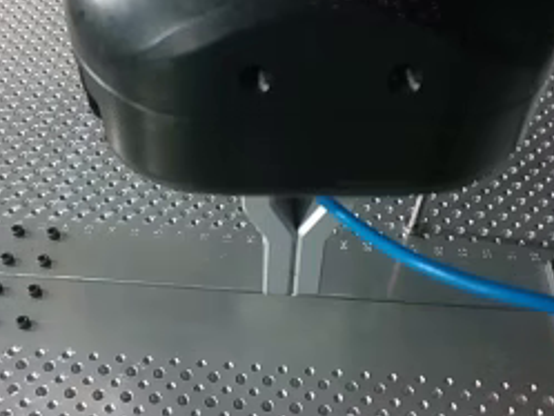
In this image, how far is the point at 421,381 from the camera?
0.49m

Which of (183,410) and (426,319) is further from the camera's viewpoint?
(426,319)

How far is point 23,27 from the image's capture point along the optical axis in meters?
0.77

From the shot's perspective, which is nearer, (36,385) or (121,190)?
(36,385)

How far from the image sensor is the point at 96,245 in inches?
22.03

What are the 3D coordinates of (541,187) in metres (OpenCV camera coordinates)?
(0.243, -0.018, 0.639)

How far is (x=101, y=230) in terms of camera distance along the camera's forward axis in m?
0.57

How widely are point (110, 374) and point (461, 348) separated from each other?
262mm

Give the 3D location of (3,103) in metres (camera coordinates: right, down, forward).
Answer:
(-0.277, -0.106, 0.679)

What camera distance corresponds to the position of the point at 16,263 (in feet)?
1.78

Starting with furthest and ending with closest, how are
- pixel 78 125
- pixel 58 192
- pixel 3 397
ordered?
pixel 78 125 > pixel 58 192 > pixel 3 397

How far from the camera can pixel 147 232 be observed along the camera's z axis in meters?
0.57

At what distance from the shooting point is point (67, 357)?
489mm

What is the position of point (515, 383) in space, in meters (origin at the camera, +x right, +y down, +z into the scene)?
(0.173, 0.128, 0.496)

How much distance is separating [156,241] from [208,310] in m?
0.08

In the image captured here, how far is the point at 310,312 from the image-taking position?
527 millimetres

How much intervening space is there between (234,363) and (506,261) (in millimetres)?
248

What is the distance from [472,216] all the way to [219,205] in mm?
225

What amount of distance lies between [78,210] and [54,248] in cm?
4.6

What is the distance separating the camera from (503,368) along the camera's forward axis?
1.654 ft

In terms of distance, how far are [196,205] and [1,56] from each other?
311 millimetres

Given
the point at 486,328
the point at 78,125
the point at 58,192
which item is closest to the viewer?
the point at 486,328

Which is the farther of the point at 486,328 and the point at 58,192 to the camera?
the point at 58,192
